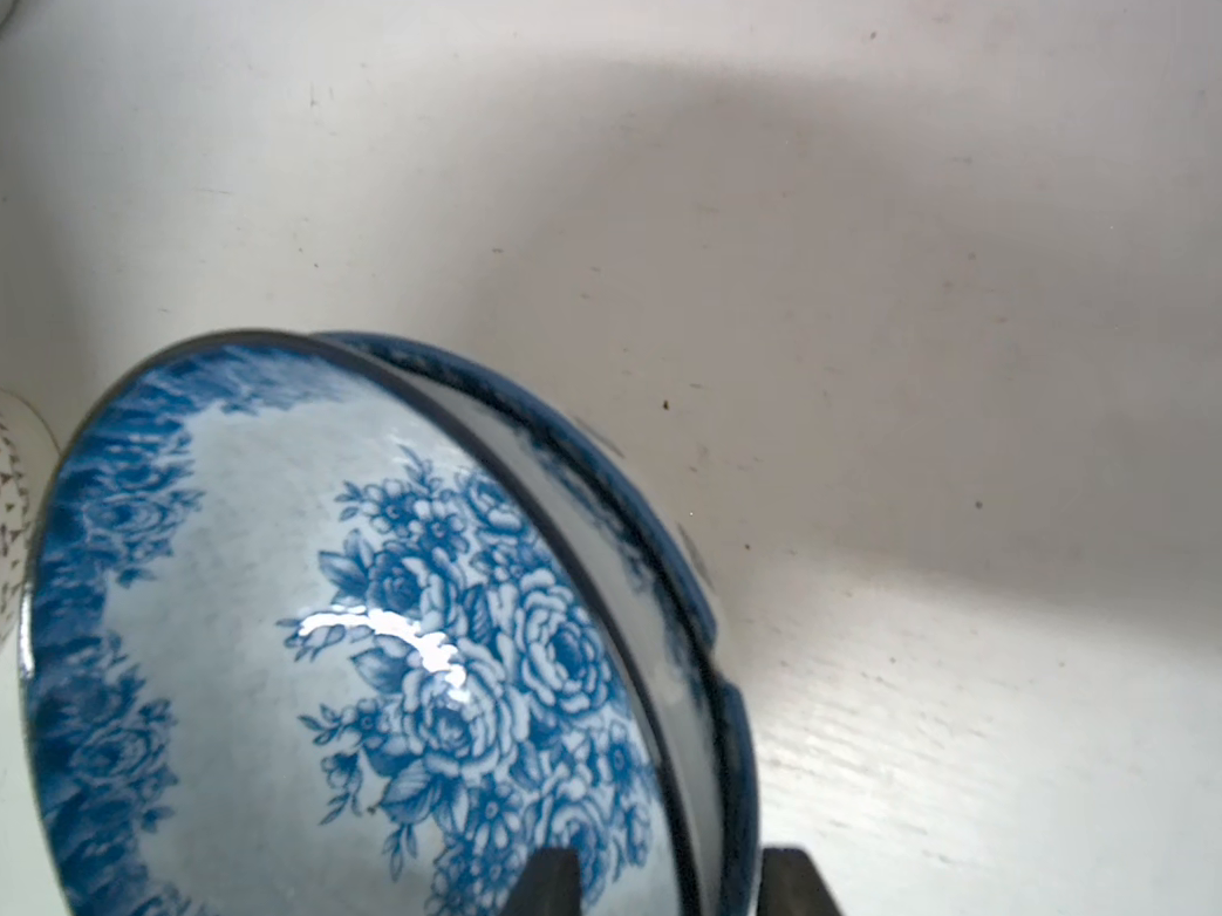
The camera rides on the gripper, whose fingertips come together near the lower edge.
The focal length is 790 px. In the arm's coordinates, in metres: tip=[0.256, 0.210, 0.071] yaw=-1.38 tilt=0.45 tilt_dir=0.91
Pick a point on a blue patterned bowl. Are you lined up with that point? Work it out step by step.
Blue patterned bowl: at (336, 663)
Spot straight below the gripper: (752, 674)
Offset right in the image ≈ -0.070 m
Offset up in the image ≈ 0.006 m
Image right, in the arm's axes = (cos(yaw), sin(yaw)) = (cos(-1.38), sin(-1.38)) = (0.190, -0.982)
Image up, in the arm's axes = (-sin(yaw), cos(yaw)) = (0.982, 0.190)
Move = offset right × image right + offset up × image up = -0.070 × (0.190, -0.982) + 0.006 × (0.982, 0.190) = (-0.007, 0.070) m
Target = tip + move = (0.256, 0.210) + (-0.007, 0.070) = (0.249, 0.280) m
Length of the move = √((-0.007)² + 0.070²) = 0.070 m
Lined up (within 0.02 m)? 0.070 ≥ 0.02, so no
